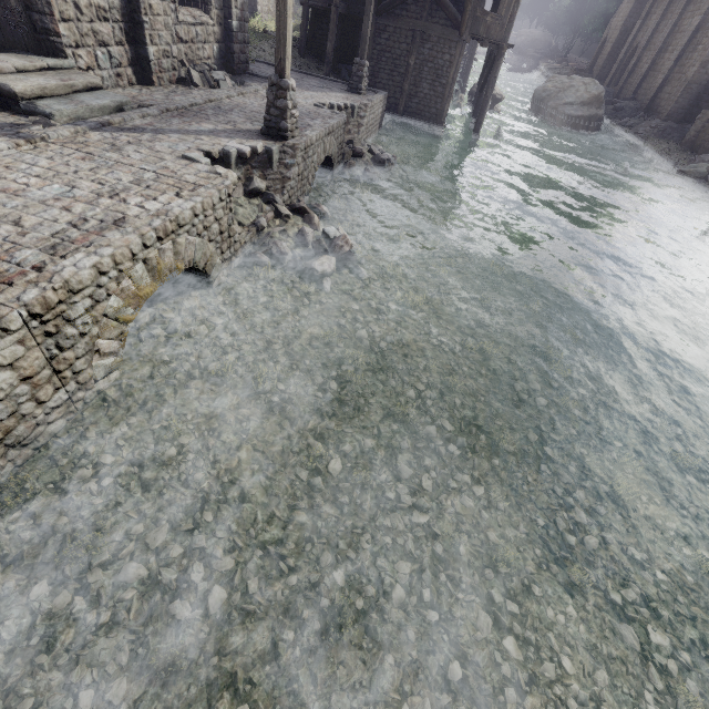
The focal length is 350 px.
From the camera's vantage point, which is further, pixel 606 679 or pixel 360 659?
pixel 606 679

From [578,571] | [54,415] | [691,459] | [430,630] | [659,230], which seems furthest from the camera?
[659,230]

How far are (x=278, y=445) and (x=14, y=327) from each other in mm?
3199

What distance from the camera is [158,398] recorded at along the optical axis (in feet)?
16.8

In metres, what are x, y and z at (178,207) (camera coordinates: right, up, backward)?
(-2.75, 2.30, -5.55)

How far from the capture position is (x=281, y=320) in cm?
688

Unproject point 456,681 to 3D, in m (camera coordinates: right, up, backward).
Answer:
(1.08, -3.44, -3.72)

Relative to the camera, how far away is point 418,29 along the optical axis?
19.1 m

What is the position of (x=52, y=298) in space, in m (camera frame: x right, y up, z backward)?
(-3.28, 0.61, -3.85)

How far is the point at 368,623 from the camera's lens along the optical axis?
153 inches

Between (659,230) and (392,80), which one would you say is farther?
(392,80)

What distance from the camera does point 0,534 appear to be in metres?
3.64

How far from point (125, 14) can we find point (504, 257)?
13.0 meters

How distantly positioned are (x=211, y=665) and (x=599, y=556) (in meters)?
5.11

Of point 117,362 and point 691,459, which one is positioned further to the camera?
point 691,459

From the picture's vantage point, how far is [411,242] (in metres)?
10.7

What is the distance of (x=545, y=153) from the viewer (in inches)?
969

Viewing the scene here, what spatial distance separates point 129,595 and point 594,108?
4454cm

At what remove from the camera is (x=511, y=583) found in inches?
178

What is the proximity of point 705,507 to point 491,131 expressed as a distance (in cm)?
2819

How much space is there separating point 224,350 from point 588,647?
637 centimetres

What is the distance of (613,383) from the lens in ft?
26.1

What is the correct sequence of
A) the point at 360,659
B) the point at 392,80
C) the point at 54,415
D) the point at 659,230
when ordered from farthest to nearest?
the point at 392,80 > the point at 659,230 > the point at 54,415 > the point at 360,659
